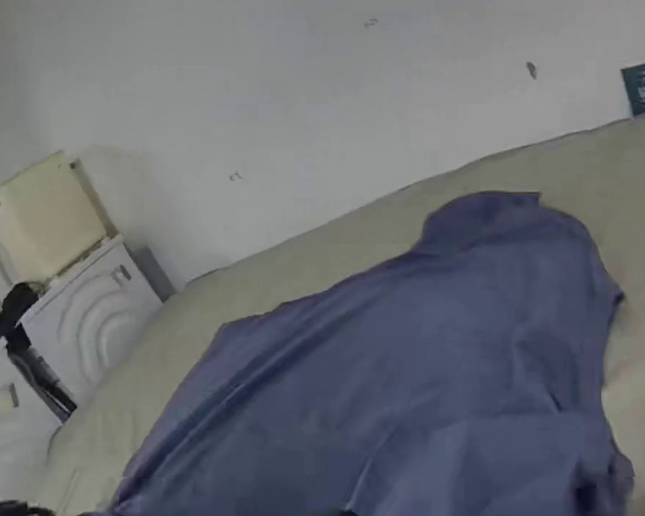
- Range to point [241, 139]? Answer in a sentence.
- Its depth is about 53.5 inches.
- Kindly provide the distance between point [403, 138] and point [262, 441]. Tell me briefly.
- About 37.0 inches apart.
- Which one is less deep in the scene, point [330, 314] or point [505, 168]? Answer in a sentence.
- Point [330, 314] is nearer the lens.
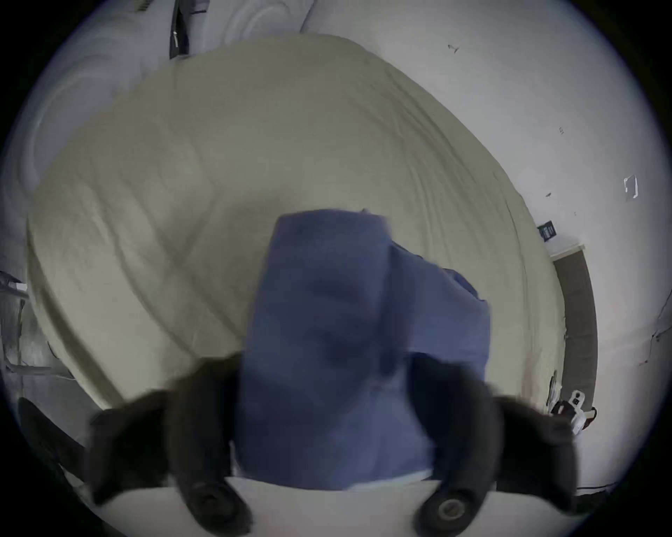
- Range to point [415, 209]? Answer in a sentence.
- Its depth is about 8.9 inches.
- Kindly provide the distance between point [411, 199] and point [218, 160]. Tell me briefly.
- About 8.7 inches apart.
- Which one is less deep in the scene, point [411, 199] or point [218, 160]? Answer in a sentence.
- Point [218, 160] is nearer the lens.
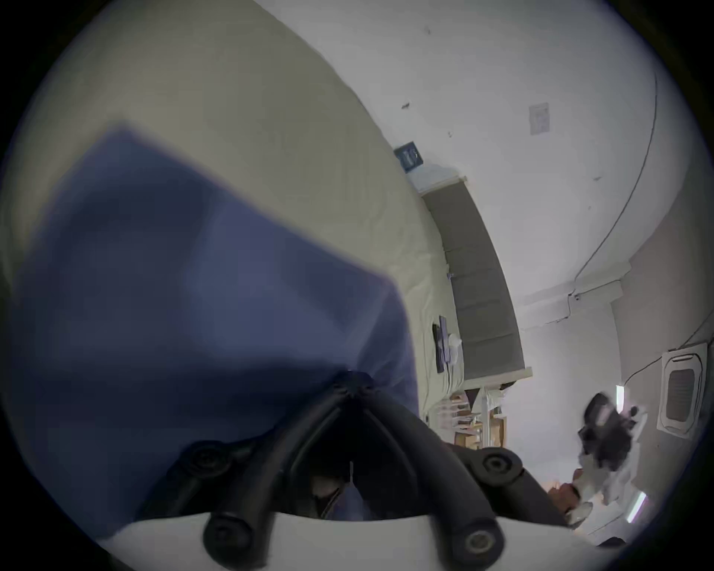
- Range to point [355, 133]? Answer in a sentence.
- Its depth is about 16.7 inches.
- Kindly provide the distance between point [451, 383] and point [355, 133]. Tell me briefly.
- About 32.3 inches apart.
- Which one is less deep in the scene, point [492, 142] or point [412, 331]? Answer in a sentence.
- Point [412, 331] is nearer the lens.
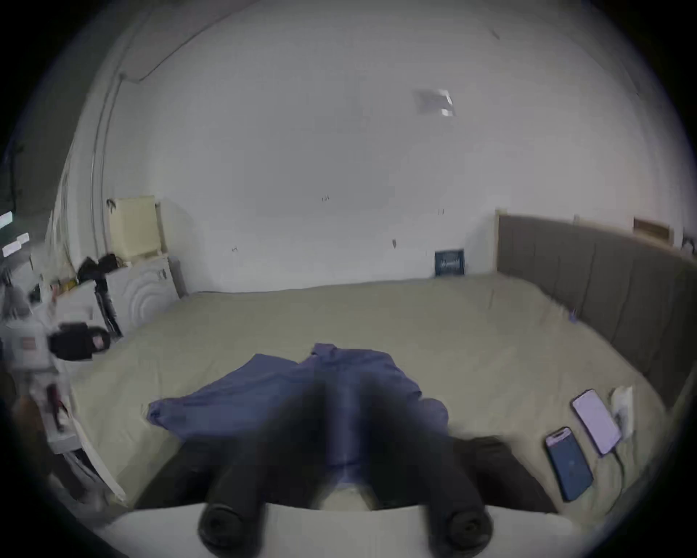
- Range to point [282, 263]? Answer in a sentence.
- Its depth is about 46.4 inches.
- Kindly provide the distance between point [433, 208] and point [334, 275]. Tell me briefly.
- About 25.8 inches apart.
